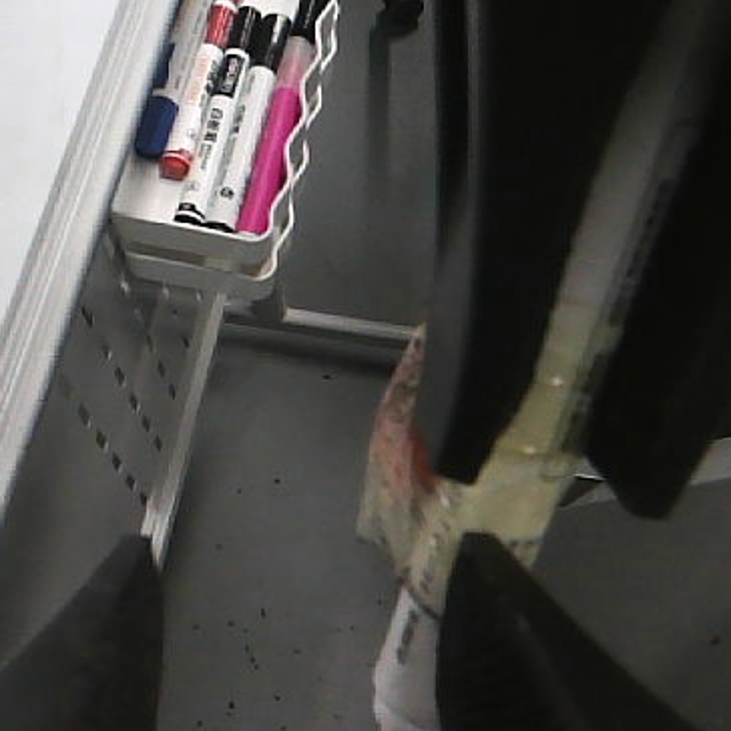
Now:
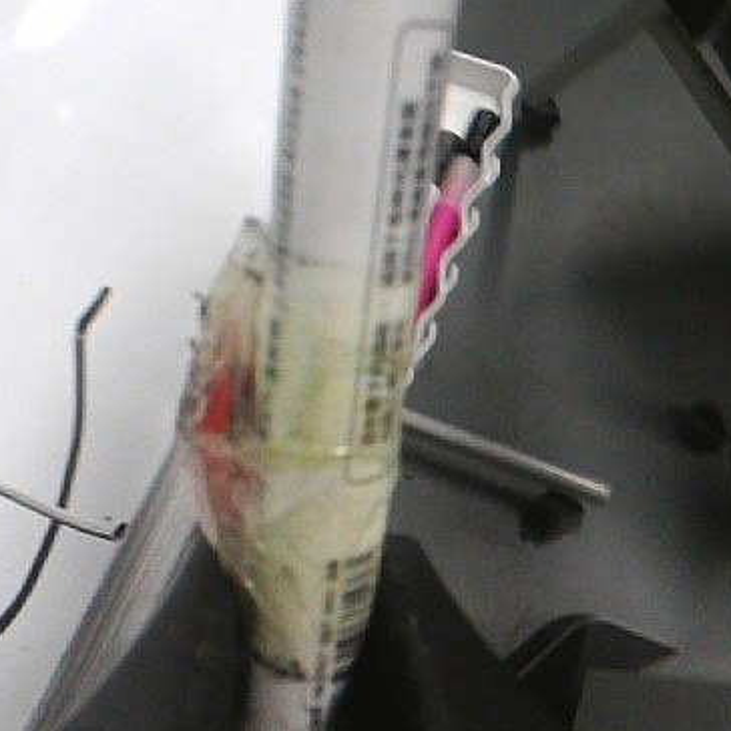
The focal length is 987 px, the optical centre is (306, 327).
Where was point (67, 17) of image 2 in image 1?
out of view
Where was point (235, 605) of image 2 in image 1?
on the gripper
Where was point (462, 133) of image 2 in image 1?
[292, 14]
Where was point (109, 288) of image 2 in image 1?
out of view
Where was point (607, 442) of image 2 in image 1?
hidden
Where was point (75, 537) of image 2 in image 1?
out of view
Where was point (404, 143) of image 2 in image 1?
moved
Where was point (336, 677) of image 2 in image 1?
moved
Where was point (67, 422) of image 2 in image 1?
out of view
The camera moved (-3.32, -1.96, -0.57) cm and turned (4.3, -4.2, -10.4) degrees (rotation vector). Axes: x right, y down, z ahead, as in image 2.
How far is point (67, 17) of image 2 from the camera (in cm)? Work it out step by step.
Match in image 1: out of view, so can't triangulate
Depth by eye ≈ 29.8 cm
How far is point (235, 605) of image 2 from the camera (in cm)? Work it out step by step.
Match in image 1: it moves with the camera, so can't triangulate
Depth by eye ≈ 9.5 cm
